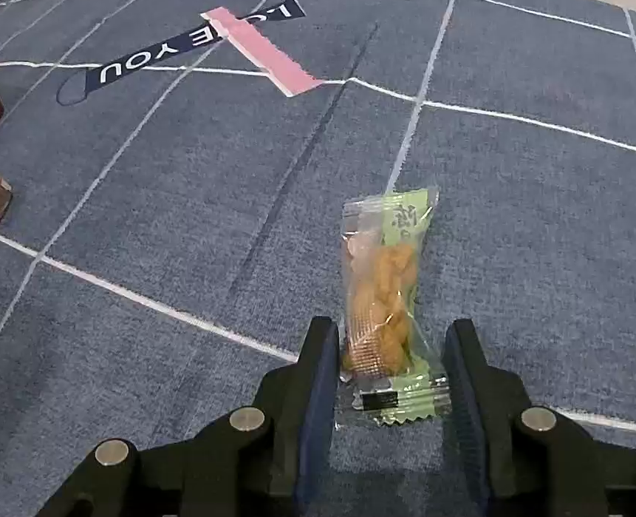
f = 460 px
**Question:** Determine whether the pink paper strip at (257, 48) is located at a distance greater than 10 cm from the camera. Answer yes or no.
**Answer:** yes

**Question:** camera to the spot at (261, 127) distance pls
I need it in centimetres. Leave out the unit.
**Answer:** 18.7

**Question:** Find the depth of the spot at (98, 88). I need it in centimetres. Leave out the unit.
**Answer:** 22.8

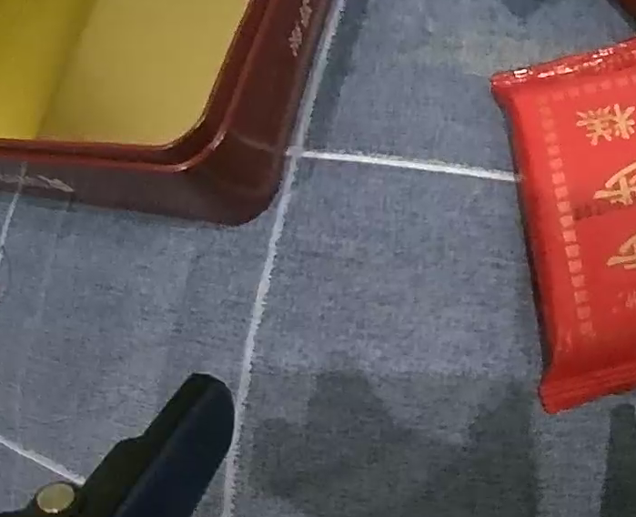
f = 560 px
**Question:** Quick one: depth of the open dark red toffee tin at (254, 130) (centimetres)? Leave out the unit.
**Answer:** 15.8

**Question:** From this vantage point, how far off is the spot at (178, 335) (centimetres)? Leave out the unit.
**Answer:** 17.7

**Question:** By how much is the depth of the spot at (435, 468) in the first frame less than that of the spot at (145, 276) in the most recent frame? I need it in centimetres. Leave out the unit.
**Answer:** 7.9

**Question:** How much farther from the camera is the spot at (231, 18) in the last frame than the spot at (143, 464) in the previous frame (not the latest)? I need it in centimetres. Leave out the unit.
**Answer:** 13.1

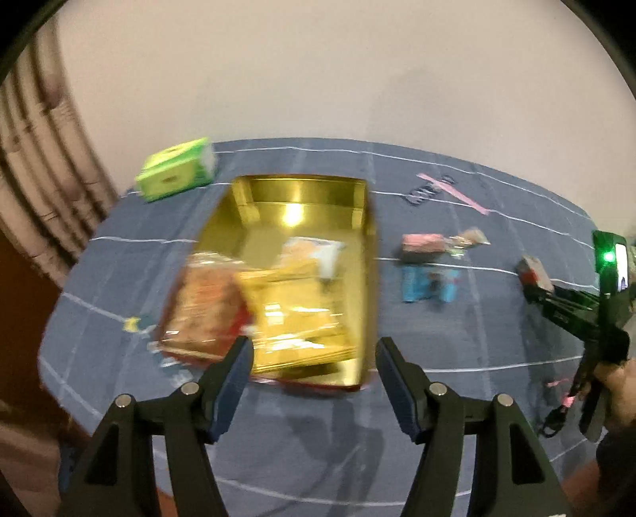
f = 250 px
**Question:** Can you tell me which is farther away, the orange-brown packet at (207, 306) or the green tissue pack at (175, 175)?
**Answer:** green tissue pack

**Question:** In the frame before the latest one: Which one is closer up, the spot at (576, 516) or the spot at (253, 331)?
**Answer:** spot at (576, 516)

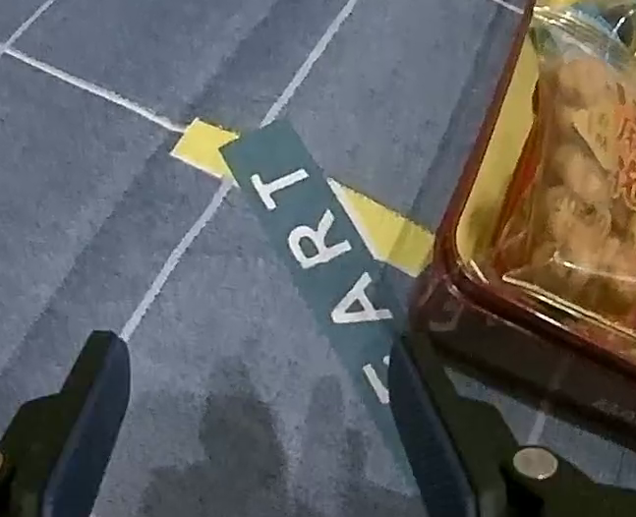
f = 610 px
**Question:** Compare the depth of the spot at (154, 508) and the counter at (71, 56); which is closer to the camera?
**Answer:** spot at (154, 508)

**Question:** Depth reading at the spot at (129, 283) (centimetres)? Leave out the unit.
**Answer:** 18.5

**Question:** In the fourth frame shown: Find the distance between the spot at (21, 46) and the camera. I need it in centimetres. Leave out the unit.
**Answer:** 22.3

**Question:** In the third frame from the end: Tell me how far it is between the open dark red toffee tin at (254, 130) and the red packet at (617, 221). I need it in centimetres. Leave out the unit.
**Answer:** 10.6

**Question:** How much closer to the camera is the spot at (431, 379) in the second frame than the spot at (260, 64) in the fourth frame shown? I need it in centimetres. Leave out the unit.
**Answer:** 6.4

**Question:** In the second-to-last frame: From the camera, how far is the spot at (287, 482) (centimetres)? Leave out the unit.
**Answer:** 14.2

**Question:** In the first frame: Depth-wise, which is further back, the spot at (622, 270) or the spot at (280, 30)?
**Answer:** spot at (280, 30)

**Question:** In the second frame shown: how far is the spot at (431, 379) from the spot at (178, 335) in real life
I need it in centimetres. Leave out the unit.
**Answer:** 8.1

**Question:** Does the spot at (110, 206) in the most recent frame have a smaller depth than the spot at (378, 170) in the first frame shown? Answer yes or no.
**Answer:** no

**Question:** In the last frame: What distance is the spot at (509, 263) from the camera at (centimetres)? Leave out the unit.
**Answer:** 13.7

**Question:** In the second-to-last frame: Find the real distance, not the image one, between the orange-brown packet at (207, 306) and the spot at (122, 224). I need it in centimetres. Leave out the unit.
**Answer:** 32.7

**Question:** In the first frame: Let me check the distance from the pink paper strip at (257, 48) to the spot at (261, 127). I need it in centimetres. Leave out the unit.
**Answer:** 7.0

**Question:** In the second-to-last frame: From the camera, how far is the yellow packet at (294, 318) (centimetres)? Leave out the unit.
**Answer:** 17.1

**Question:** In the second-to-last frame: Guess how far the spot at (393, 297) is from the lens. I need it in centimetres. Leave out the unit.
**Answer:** 24.0

